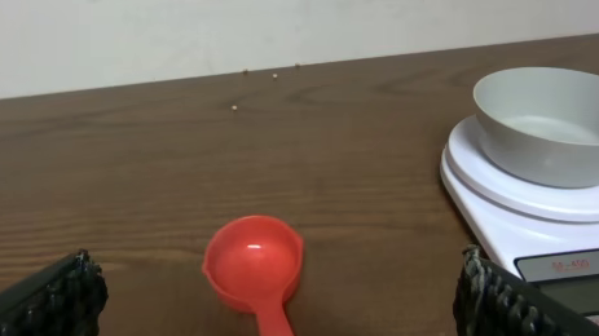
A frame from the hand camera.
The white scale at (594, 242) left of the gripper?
Nope.

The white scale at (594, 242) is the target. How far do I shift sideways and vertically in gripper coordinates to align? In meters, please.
0.20 m to the right, 0.11 m down.

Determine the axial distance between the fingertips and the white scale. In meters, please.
~0.14 m.

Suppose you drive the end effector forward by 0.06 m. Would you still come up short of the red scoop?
Yep.

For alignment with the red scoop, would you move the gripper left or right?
Left.

